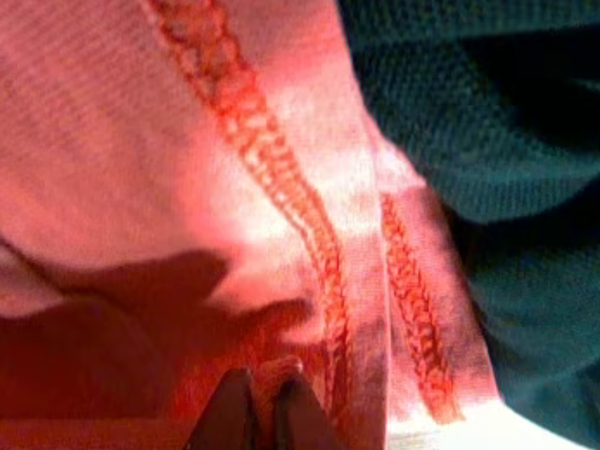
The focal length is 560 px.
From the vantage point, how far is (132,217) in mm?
73

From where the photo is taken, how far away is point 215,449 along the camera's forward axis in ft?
0.22

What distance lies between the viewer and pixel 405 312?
0.10 metres

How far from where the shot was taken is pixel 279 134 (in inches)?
2.50

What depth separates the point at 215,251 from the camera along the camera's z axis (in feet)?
0.27

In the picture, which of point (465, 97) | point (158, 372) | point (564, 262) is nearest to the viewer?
point (465, 97)

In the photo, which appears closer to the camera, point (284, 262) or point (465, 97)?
point (465, 97)

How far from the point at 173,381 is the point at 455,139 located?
0.07 meters

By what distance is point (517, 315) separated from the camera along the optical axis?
0.293ft

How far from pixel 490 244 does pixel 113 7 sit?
6.0cm

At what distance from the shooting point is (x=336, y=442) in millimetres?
70

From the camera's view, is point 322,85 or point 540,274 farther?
point 540,274

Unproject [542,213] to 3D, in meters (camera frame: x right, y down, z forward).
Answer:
(0.033, -0.002, 0.079)

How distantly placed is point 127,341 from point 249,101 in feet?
0.18

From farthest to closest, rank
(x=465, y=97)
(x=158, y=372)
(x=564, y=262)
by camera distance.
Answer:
(x=158, y=372)
(x=564, y=262)
(x=465, y=97)

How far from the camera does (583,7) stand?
4.6cm

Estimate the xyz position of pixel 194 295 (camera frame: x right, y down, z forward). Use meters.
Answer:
(-0.017, 0.011, 0.089)

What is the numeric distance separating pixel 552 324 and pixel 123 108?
7.1 centimetres

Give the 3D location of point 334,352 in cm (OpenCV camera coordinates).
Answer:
(0.6, 2.2, 9.7)

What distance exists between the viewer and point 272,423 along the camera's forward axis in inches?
3.34

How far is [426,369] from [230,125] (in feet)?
0.22

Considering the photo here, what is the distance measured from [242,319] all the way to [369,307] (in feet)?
0.07
